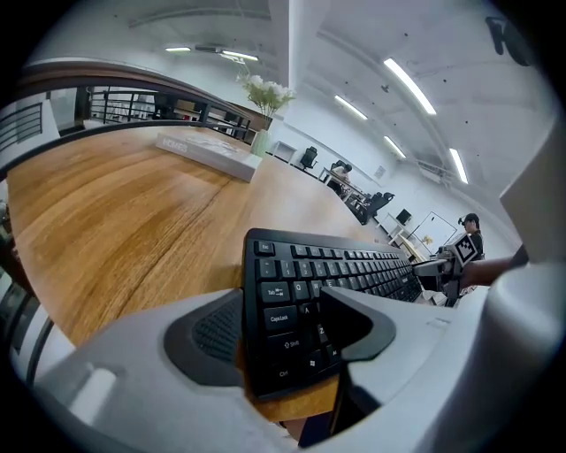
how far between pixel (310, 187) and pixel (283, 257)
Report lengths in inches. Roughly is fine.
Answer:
22 inches.
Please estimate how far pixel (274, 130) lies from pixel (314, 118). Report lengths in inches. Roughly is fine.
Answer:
64 inches.
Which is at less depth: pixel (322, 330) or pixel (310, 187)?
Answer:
Pixel (322, 330).
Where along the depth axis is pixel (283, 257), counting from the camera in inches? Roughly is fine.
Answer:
4 inches.
